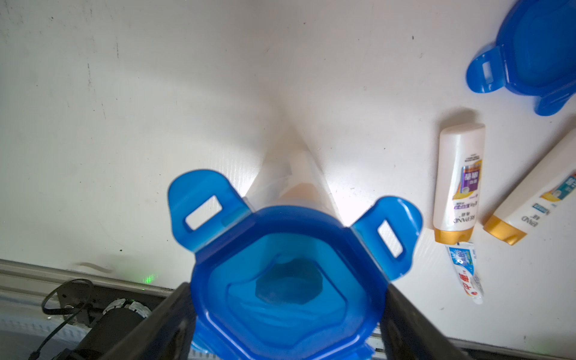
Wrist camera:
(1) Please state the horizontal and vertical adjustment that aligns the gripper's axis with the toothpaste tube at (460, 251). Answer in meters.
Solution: right by 0.207 m, down by 0.091 m
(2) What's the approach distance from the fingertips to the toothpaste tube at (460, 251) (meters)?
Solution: 0.114 m
